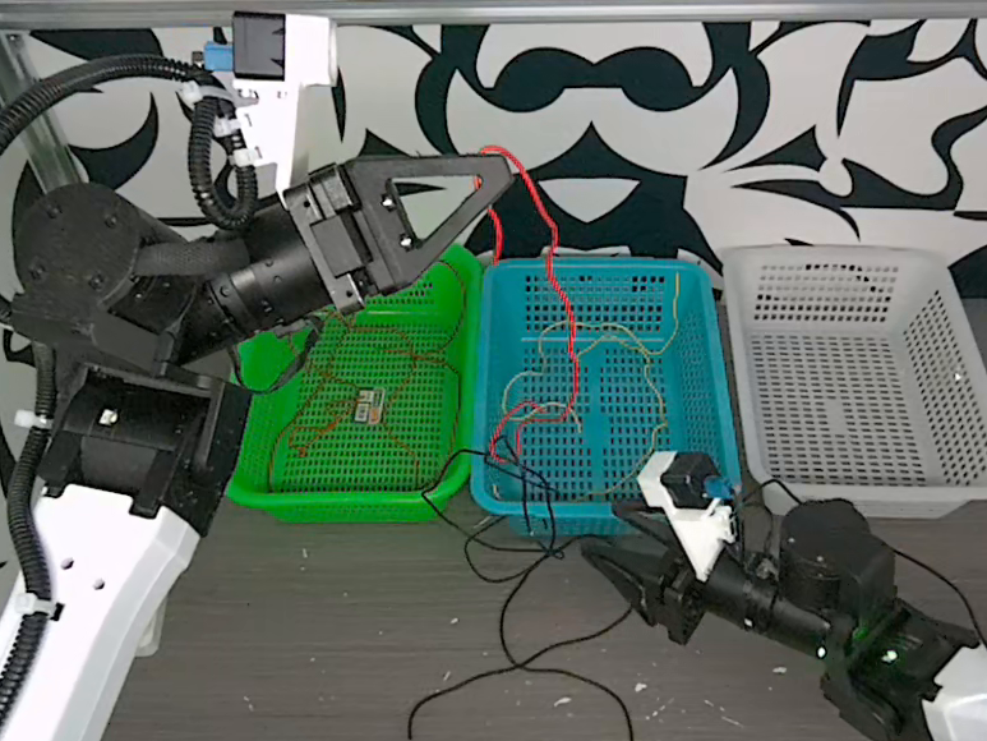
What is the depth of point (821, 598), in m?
0.627
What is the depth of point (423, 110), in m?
1.079
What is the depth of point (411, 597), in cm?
97.7
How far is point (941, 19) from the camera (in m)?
1.005
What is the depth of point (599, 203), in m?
1.169
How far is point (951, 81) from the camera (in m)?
1.047
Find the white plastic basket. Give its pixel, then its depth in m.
(865, 378), 1.163 m
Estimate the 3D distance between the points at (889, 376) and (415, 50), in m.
0.663
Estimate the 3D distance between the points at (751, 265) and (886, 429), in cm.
25.0
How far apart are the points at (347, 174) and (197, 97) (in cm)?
8.0
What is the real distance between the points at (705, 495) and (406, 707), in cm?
40.7
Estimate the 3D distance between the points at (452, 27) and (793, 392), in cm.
56.4
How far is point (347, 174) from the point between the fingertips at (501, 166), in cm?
7.8
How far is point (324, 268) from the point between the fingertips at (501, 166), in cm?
10.8
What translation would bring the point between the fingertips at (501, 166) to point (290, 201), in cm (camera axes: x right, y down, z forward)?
-9.5, 2.8, -4.9
